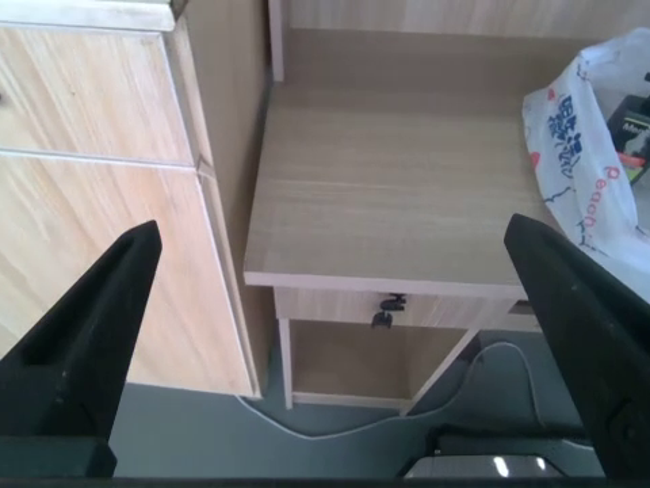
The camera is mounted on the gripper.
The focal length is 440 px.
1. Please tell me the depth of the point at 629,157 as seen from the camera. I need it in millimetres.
548 millimetres
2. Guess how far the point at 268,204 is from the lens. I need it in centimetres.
52.5 centimetres
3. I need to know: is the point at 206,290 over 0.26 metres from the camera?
Yes
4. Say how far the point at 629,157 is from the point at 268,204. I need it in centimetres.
41.6 centimetres
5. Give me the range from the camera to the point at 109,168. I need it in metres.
0.414 metres
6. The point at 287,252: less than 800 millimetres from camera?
Yes
